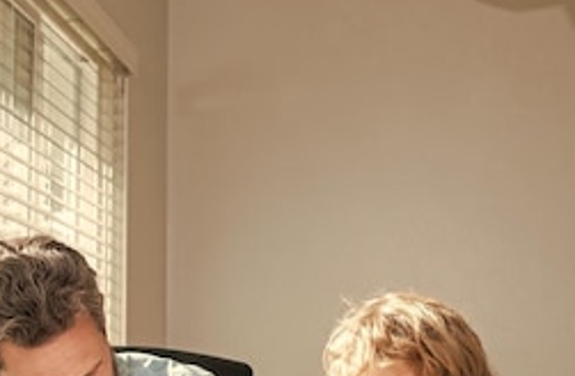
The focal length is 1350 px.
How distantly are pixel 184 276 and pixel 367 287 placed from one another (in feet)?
1.95

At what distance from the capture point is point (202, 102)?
4.49 metres

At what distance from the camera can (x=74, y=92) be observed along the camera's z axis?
362cm

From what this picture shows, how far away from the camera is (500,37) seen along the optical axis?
4.39 metres

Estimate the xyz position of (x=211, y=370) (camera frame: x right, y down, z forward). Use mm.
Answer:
(-150, 363, 2688)

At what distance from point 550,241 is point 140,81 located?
1362 millimetres

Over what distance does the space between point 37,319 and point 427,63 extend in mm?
2777

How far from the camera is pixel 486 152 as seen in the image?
4343mm

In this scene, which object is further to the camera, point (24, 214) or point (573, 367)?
point (573, 367)

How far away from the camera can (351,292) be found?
14.2ft

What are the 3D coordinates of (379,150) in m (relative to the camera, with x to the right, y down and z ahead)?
(0.29, -0.12, 4.39)

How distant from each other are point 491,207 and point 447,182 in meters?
0.16

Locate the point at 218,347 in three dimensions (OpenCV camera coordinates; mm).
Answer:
(-221, 514, 4352)

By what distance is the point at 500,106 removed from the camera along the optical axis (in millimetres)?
4357

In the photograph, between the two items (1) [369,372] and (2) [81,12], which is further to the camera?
(2) [81,12]

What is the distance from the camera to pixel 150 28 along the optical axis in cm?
428

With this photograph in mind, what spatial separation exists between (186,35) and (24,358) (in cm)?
282

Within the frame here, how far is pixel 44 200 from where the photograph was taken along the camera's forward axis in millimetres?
3269

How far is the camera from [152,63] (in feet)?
14.1

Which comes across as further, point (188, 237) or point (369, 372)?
point (188, 237)

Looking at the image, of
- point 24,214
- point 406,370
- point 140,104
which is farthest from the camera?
point 140,104

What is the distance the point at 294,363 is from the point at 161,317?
45 cm

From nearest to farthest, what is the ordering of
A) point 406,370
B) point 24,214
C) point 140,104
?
point 406,370 < point 24,214 < point 140,104
